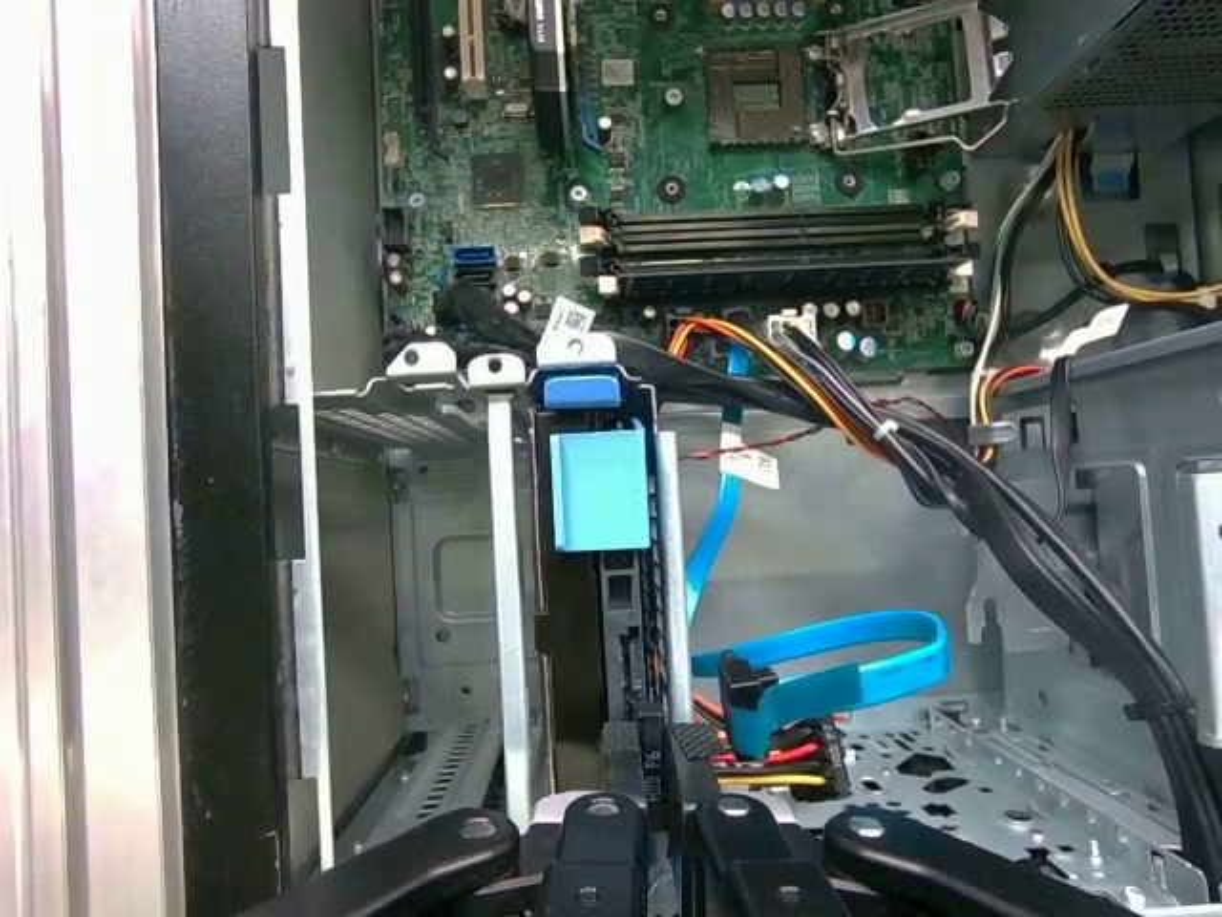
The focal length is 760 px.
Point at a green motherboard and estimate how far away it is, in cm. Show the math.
Position in the image: (694, 106)
Endpoints: (380, 186), (963, 186)
Apparent size = 963 − 380 = 583 px
Physical size ≈ 24.2 cm
Depth = focal length × physical size ÷ apparent size = 760 × 24.2 ÷ 583 = 31.5 cm
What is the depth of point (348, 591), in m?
0.249
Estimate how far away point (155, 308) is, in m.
0.325
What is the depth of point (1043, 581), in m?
0.206
